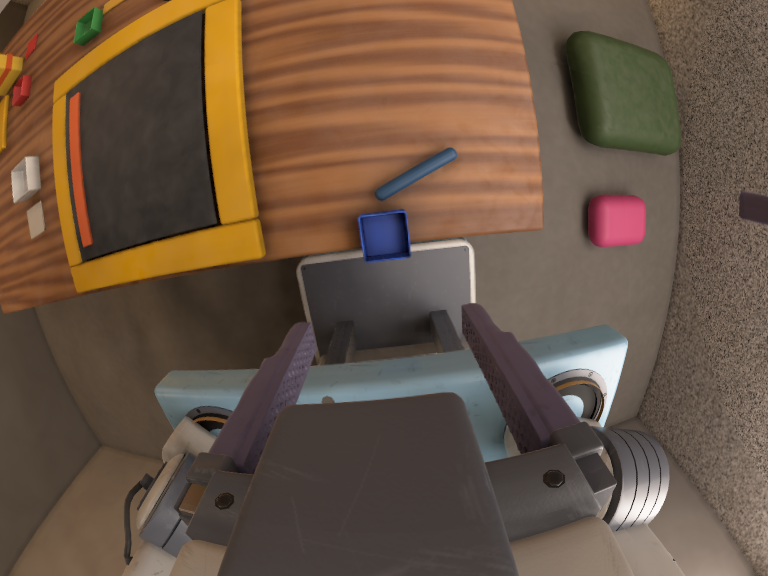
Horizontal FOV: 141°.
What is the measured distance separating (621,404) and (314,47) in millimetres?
2176

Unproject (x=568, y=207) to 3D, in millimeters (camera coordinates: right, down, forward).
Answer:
(748, -326, 1087)

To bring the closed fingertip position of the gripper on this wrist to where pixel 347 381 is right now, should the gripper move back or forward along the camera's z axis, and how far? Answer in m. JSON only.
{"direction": "forward", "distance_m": 0.109}

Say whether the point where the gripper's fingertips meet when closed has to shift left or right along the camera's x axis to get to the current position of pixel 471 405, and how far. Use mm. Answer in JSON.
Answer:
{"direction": "right", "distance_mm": 81}

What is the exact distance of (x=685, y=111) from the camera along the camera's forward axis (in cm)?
82.8

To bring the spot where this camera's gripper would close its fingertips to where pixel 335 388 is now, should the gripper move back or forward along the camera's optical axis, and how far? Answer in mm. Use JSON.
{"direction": "forward", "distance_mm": 104}

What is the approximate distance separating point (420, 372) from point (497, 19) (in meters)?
0.477

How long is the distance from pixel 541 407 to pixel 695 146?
70.20 inches

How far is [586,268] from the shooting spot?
1.168m

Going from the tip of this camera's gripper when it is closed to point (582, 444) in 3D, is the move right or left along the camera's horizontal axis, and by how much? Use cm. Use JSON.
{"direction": "right", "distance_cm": 4.8}

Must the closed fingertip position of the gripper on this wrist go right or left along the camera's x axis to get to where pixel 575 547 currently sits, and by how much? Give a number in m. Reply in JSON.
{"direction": "right", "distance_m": 0.029}

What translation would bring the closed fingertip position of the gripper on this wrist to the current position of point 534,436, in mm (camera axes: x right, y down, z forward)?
(40, 20, -94)

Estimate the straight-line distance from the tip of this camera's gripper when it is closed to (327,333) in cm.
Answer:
87.2

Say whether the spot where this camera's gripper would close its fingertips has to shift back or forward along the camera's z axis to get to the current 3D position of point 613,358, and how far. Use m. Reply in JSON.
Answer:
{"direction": "forward", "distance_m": 0.096}

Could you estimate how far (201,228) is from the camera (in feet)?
1.322

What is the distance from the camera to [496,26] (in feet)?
1.020

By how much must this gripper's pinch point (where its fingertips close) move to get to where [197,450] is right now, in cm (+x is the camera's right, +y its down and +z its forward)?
(-19.8, 15.0, 9.0)

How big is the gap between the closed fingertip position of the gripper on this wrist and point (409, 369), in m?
0.130

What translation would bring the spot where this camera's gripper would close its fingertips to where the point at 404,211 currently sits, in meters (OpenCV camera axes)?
(0.023, -0.114, 0.204)

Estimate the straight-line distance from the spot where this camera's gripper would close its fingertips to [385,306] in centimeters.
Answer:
81.3
